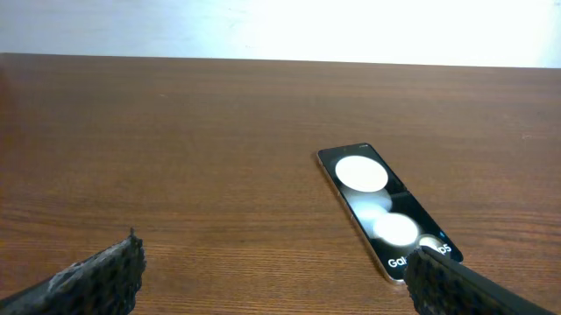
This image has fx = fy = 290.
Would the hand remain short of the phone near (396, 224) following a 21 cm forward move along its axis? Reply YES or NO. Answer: NO.
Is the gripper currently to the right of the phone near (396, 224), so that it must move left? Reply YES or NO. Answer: NO.
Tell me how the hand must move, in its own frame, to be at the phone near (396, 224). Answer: 10.8 cm to the right; 10.0 cm down; 14.0 cm forward.
